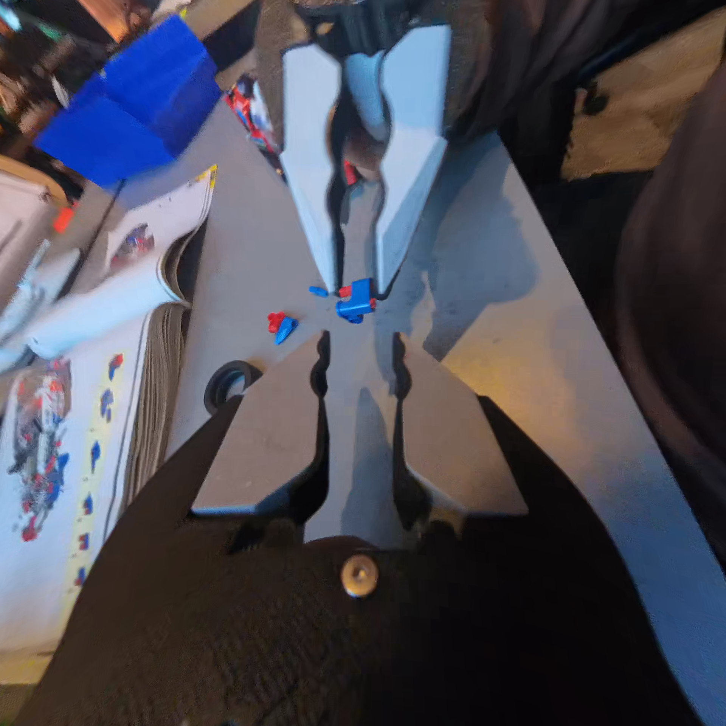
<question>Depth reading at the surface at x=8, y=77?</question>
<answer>415.8 centimetres</answer>
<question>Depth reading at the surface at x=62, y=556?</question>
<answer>20.0 centimetres</answer>
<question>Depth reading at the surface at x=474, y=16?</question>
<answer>11.2 centimetres</answer>
